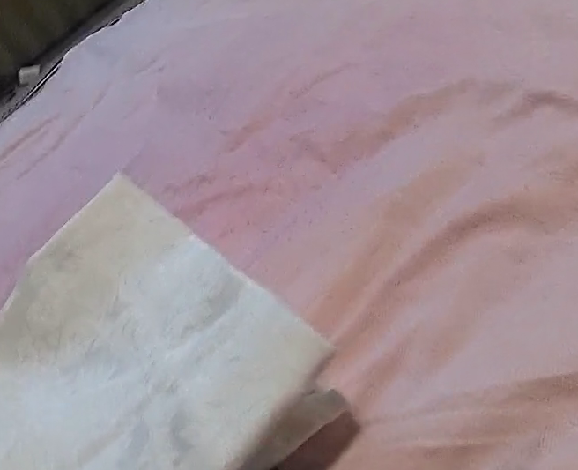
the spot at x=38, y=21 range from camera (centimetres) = 138.2
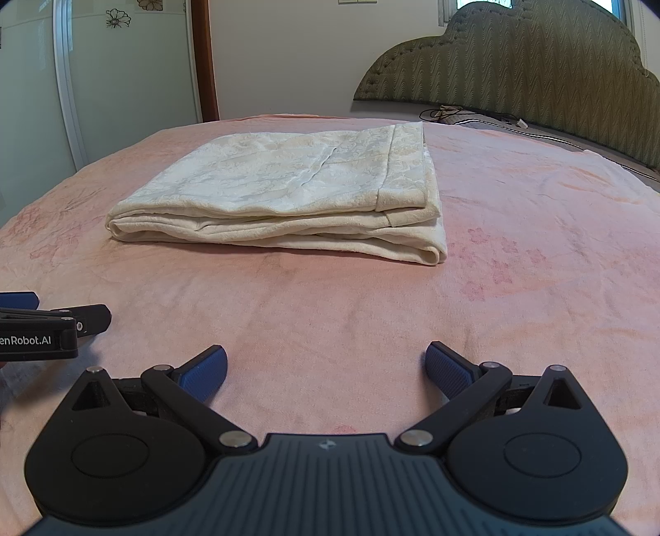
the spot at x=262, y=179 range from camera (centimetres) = 24.0
